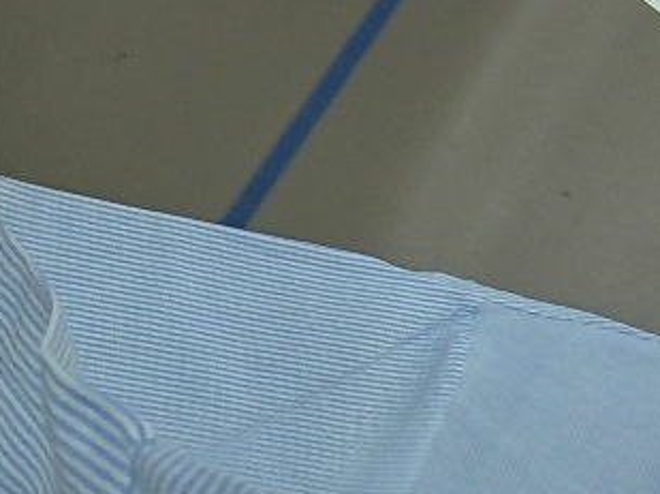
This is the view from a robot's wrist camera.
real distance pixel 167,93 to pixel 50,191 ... 68 mm.
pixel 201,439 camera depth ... 383 mm.
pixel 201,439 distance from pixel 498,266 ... 156 mm.
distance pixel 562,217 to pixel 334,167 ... 111 mm.
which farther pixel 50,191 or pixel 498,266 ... Pixel 498,266.
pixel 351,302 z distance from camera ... 420 mm.
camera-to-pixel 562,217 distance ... 469 mm.
